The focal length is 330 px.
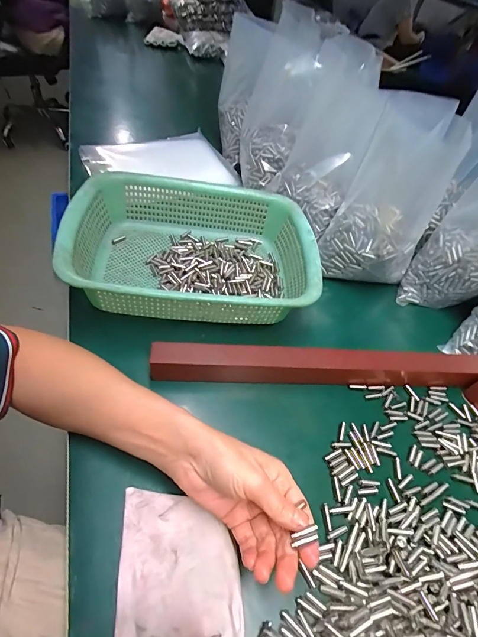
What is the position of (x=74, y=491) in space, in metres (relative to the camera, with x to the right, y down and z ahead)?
(-0.141, 0.148, 0.284)

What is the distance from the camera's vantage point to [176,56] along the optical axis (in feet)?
3.602

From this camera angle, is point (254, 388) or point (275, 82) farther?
point (275, 82)

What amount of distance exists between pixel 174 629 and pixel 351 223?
0.463 m

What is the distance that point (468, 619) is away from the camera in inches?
9.98

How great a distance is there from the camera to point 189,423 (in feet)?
0.889

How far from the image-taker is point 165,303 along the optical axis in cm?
36.7

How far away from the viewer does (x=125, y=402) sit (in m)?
0.282

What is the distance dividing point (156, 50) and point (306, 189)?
3.272 ft

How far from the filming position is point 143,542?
0.266 m

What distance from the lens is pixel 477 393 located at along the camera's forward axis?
1.306 ft

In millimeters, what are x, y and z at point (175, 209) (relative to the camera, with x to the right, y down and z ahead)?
(-95, -164, 498)

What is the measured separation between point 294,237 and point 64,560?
0.497 metres

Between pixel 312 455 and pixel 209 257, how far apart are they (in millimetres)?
282

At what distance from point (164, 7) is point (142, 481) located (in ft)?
5.601

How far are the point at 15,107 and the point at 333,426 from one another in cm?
249.4

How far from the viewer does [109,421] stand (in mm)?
276

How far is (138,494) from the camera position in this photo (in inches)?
11.20

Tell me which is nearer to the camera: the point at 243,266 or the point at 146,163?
the point at 243,266

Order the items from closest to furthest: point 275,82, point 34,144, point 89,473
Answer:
point 89,473, point 275,82, point 34,144

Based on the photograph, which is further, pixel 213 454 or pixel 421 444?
pixel 421 444

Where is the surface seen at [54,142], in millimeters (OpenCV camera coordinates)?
(-1147, -1092, 2058)

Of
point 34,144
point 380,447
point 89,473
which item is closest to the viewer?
point 89,473
